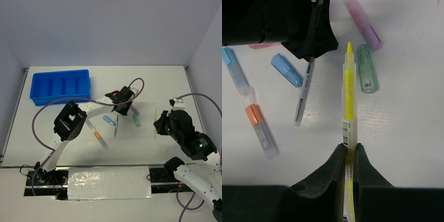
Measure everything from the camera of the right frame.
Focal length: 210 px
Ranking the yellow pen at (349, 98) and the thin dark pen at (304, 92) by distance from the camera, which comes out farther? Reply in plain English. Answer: Looking at the yellow pen at (349, 98) and the thin dark pen at (304, 92), the one further back is the thin dark pen.
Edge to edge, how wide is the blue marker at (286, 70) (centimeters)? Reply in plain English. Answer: To fit around the blue marker at (286, 70), the fingers should spread 2.7 cm.
